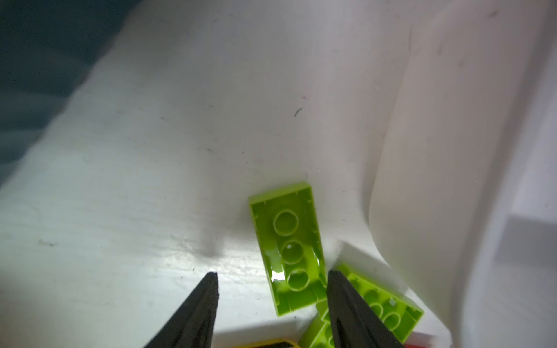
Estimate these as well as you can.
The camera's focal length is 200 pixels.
Please give the horizontal and the vertical move that line up the jaws with the upturned lime-green oblong plastic brick. Tell me briefly. -> Translate 0.8 centimetres to the right and 0.7 centimetres up.
Please tell me the depth of the upturned lime-green oblong plastic brick as seen from the camera. Tell me briefly. -> Roughly 10.5 centimetres.
